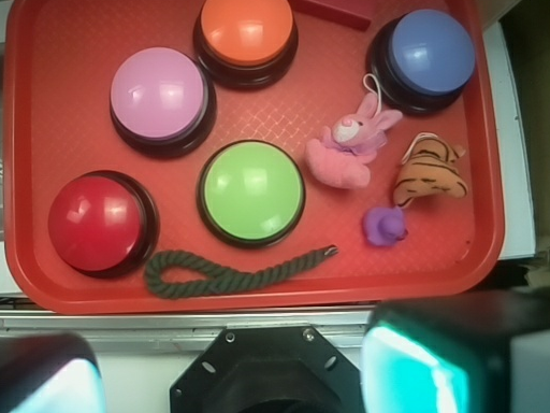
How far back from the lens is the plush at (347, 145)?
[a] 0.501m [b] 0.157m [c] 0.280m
[c]
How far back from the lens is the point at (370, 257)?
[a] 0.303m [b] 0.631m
[a]
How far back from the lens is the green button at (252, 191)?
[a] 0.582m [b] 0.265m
[b]
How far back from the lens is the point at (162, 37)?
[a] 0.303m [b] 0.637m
[a]
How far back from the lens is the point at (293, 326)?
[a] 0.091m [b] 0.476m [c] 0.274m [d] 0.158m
[c]
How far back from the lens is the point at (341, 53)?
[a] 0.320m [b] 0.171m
[a]
